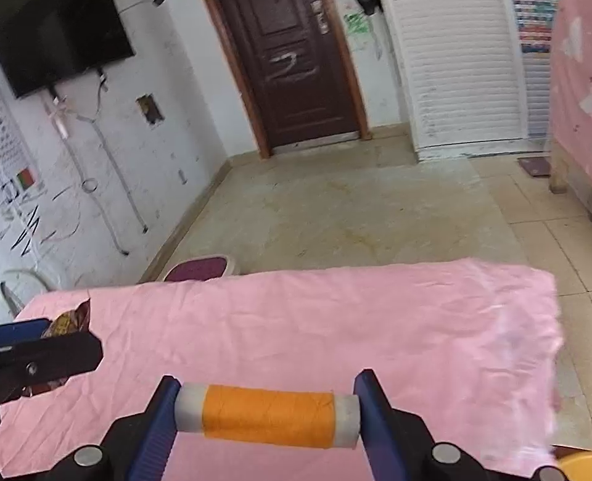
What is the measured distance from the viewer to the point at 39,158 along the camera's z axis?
123.4 cm

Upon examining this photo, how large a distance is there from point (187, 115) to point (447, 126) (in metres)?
1.733

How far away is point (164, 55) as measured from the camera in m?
2.277

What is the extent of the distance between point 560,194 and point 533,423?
1959 mm

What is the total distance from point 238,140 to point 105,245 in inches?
67.34

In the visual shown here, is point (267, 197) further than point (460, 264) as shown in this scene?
Yes

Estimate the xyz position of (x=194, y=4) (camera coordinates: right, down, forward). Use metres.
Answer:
(-0.707, -1.814, 2.378)

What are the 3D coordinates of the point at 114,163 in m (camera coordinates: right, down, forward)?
(-0.886, -0.403, 1.698)

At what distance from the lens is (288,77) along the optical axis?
2.709 m

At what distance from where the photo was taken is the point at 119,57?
1713mm

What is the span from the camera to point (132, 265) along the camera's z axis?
5.676 feet

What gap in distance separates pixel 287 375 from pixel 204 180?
251.7 centimetres

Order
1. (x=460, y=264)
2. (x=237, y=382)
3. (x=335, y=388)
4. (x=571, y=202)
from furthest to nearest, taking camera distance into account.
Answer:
(x=571, y=202) → (x=460, y=264) → (x=237, y=382) → (x=335, y=388)

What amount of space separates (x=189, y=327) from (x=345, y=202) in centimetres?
182.8

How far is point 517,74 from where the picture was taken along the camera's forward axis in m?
1.865

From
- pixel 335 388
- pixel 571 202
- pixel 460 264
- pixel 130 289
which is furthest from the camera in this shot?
pixel 571 202

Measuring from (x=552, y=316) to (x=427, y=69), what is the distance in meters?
2.123

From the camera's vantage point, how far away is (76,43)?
139.7cm

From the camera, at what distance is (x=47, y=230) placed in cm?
124.3

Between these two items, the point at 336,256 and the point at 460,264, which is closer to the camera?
the point at 460,264

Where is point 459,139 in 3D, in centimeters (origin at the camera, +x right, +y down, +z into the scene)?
(103.3, -65.8, 218.7)

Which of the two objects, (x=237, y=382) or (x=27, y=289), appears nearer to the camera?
(x=237, y=382)

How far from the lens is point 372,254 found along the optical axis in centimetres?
161.8
